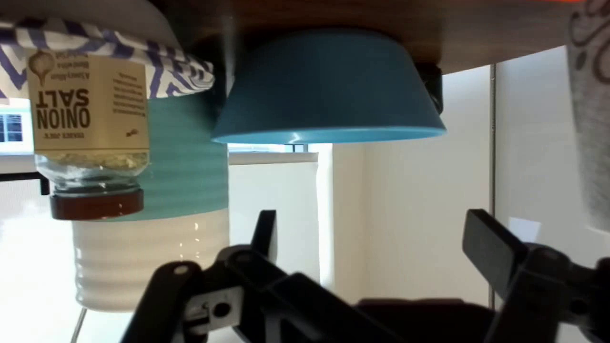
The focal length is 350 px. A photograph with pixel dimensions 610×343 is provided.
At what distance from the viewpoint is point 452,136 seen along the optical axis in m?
1.273

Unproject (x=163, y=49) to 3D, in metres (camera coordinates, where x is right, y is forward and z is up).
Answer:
(-0.058, 0.142, 0.050)

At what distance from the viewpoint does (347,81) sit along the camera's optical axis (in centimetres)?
19.7

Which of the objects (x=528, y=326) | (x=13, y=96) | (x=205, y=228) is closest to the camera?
(x=528, y=326)

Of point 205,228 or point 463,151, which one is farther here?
point 463,151

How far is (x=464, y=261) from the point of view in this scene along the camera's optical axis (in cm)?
128.7

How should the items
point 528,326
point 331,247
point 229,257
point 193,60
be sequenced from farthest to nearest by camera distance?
point 331,247
point 193,60
point 229,257
point 528,326

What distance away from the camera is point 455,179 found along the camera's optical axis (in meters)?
1.275

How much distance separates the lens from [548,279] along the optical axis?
0.313ft

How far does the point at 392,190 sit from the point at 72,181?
141.7 cm

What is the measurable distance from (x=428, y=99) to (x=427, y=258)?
1301 mm

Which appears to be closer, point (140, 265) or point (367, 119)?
point (367, 119)

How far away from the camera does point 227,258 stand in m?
0.114

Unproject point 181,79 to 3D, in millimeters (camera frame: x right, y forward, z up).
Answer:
(-77, 214, 58)

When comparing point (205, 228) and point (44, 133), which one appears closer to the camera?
point (44, 133)

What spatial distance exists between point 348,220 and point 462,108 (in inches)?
27.93

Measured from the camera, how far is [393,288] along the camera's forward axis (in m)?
1.541

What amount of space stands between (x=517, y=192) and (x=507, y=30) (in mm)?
1056

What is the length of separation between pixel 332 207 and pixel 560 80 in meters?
0.960

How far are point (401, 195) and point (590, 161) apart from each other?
4.464 feet

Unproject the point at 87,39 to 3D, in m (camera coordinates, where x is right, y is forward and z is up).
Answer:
(-0.074, 0.118, 0.046)

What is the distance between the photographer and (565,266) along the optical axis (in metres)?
0.110

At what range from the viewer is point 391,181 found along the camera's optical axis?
1507 mm
